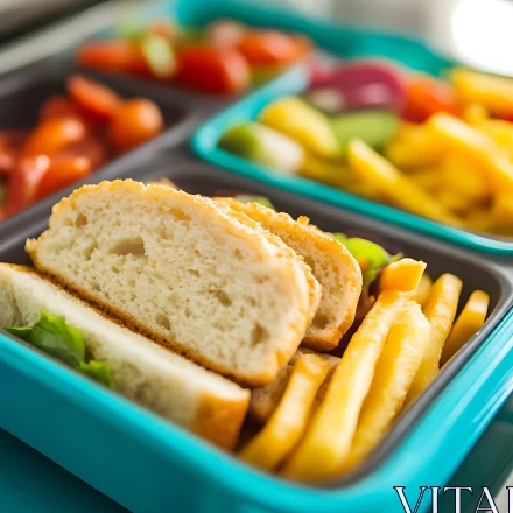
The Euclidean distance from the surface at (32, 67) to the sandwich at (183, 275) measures 8 inches.
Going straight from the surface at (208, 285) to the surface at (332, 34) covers 11 inches.
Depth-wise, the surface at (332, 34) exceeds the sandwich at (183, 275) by 10 inches.
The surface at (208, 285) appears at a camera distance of 12 inches.
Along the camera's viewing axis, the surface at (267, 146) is 17 inches out.
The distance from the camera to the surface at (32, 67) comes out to 19 inches.
